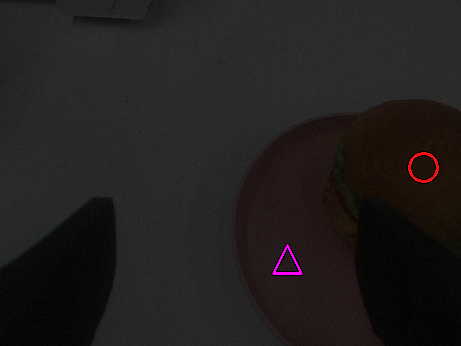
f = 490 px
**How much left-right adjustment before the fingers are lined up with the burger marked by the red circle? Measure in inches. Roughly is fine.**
4 to the right

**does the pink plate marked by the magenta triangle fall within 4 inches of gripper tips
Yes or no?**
No

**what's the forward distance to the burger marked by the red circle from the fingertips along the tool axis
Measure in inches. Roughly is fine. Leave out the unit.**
6

